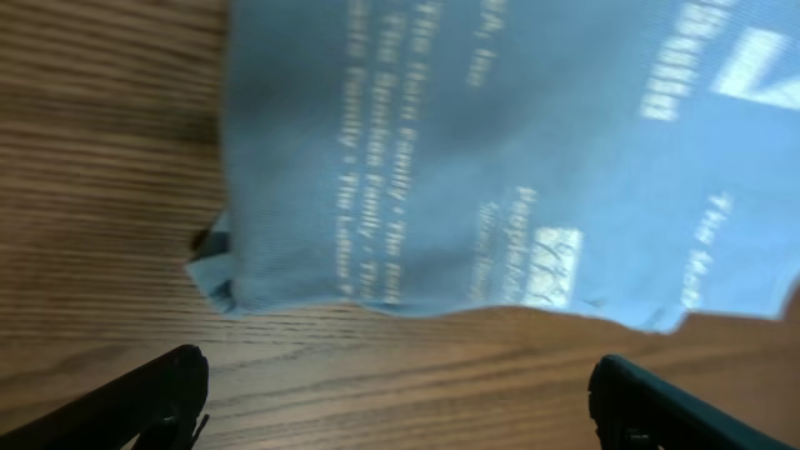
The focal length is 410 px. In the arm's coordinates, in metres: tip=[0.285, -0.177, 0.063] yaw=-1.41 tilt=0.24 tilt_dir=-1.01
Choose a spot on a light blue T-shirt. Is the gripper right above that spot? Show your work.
Light blue T-shirt: pixel (498, 151)
Spot straight below the gripper: (364, 262)
Offset right in the picture: about 0.050 m
Offset up in the picture: about 0.039 m
Picture right, in the arm's axes = (cos(yaw), sin(yaw)) = (cos(-1.41), sin(-1.41)) = (0.160, -0.987)
Picture up, in the arm's axes = (-sin(yaw), cos(yaw)) = (0.987, 0.160)
Move = offset right * picture right + offset up * picture up = 0.050 * (0.160, -0.987) + 0.039 * (0.987, 0.160) = (0.046, -0.043) m
New position = tip + move = (0.285, -0.177) + (0.046, -0.043) = (0.331, -0.220) m
Distance to move = sqrt(0.046^2 + (-0.043)^2) = 0.063 m
Lined up (within 0.02 m)? 0.063 >= 0.02, so no
